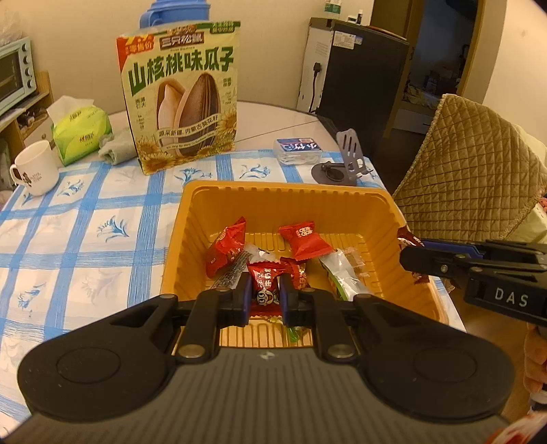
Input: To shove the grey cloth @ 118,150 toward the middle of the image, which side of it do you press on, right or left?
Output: Left.
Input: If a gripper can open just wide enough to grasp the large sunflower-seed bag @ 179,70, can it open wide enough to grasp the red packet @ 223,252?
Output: Yes.
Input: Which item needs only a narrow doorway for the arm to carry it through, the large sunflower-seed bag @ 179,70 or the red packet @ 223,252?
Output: The red packet.
